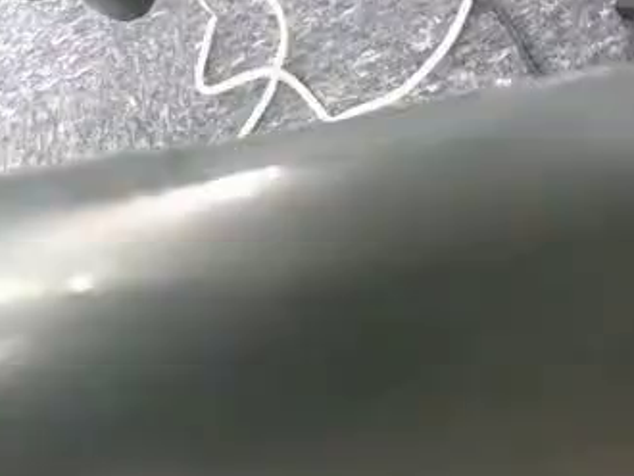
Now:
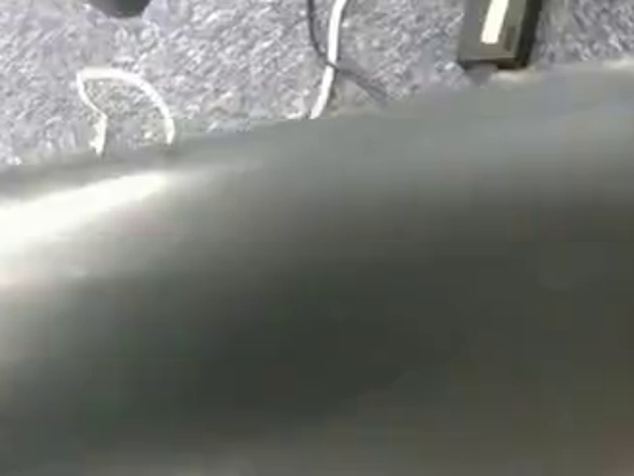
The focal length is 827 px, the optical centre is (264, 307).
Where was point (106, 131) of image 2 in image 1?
[213, 34]
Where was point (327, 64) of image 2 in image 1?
out of view
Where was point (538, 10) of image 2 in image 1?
out of view
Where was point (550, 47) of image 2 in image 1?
out of view
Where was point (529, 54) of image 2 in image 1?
out of view
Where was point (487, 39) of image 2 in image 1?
out of view
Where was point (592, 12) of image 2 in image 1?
out of view
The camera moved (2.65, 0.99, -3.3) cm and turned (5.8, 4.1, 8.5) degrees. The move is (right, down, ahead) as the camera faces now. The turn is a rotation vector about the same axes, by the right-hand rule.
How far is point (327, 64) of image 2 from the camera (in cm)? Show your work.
Same point in image 1: out of view, so can't triangulate
Depth ≈ 79.1 cm
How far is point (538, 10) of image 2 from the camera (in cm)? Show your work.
Same point in image 1: out of view, so can't triangulate
Depth ≈ 65.4 cm
